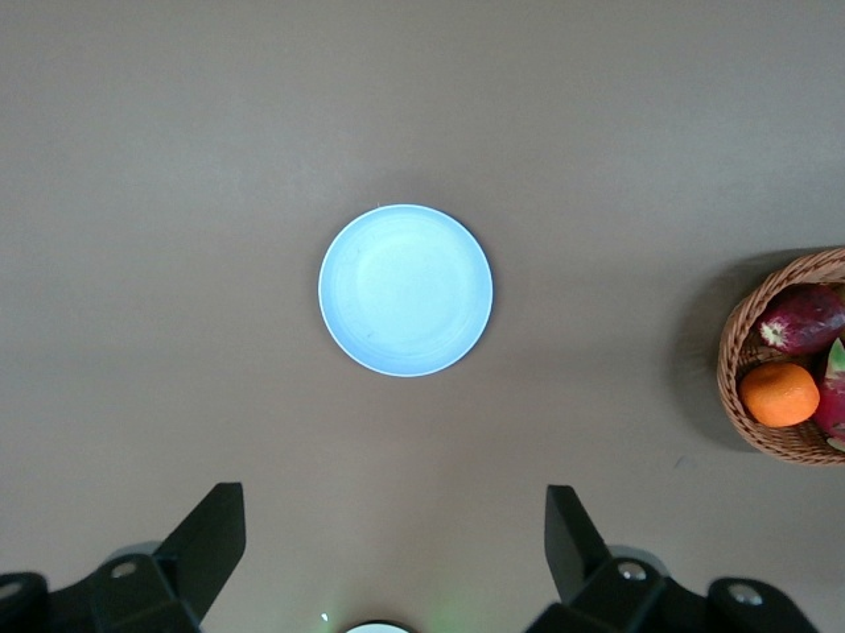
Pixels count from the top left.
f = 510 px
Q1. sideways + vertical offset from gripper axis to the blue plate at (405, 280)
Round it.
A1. It's 1 centimetre left and 7 centimetres up.

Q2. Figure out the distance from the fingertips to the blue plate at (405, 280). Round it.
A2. The gap is 45 centimetres.

